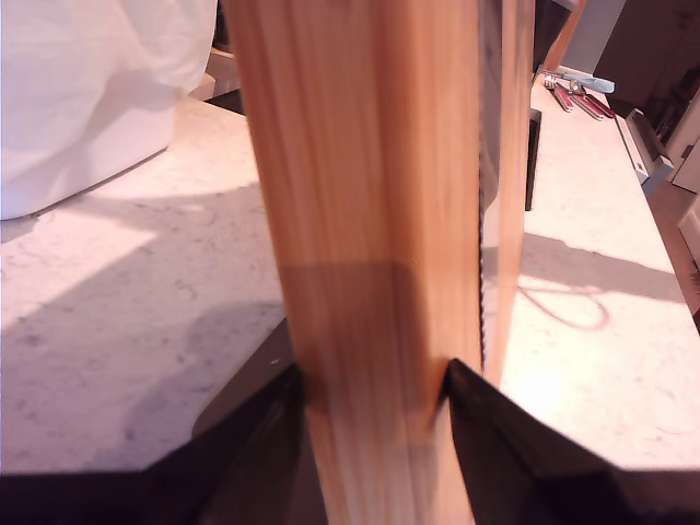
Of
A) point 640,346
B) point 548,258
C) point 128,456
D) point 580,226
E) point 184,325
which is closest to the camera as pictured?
point 128,456

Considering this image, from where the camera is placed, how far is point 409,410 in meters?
0.12

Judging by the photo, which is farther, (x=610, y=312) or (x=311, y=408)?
(x=610, y=312)

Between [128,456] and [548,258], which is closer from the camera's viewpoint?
[128,456]

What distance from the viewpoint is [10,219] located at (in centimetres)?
30.2

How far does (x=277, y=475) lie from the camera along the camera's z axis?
4.08 inches

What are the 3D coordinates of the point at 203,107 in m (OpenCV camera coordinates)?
(-0.164, -0.172, 0.516)

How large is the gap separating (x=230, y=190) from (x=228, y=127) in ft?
0.43

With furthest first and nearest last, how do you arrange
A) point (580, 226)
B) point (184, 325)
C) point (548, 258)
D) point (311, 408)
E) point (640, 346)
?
point (580, 226), point (548, 258), point (640, 346), point (184, 325), point (311, 408)

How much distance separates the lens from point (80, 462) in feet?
0.63

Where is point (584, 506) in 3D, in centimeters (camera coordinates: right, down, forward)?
(2.8, 2.9, 6.2)

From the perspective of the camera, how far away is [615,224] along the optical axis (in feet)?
1.62

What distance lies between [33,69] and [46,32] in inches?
0.78

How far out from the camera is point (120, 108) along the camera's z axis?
0.34 meters

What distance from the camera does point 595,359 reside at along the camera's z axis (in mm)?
310

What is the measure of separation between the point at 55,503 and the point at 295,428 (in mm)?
64

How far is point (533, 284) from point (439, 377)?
27.2 centimetres

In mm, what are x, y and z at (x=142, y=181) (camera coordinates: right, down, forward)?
(-165, -69, 372)

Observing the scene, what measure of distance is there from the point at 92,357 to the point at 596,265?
37.0cm

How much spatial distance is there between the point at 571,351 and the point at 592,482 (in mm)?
271

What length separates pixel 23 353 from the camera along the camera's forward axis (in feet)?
0.74

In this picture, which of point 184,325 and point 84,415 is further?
point 184,325

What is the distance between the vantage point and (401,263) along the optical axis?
99mm
